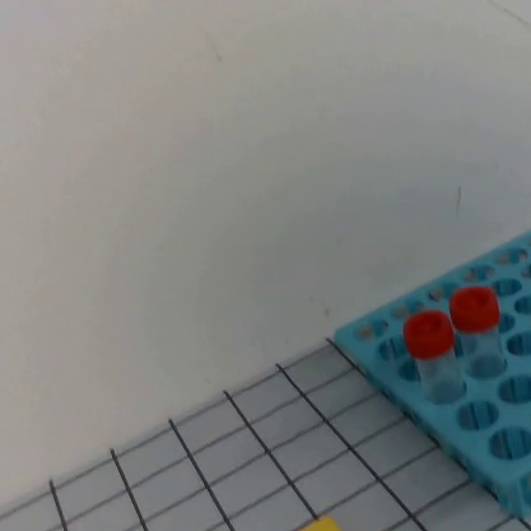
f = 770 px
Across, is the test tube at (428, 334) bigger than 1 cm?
Yes.
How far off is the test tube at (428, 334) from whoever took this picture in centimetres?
44.8
